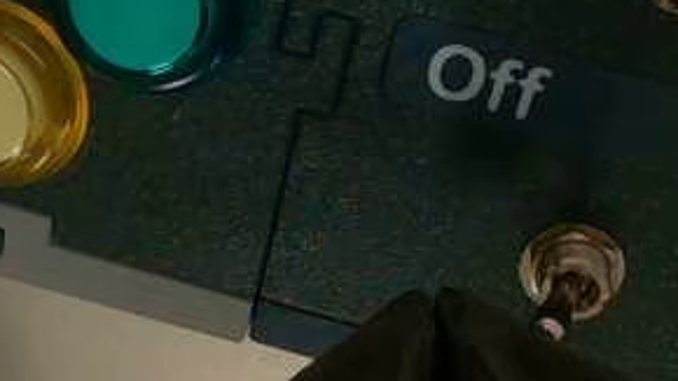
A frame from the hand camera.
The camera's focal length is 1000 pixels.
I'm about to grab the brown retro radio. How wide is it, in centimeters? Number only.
Can't see any brown retro radio.
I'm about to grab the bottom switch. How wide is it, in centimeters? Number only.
1.7
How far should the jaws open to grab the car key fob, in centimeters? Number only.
Not found.
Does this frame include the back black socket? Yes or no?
No.
